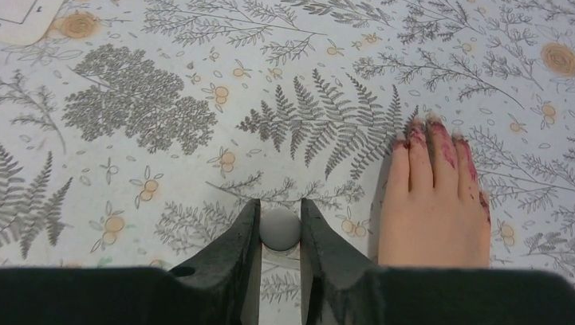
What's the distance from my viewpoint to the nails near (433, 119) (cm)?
29.3 cm
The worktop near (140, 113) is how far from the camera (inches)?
10.8 in
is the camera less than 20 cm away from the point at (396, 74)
No
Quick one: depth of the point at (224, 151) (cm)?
27.0 cm
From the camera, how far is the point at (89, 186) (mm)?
249 mm
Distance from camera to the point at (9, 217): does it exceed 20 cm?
Yes
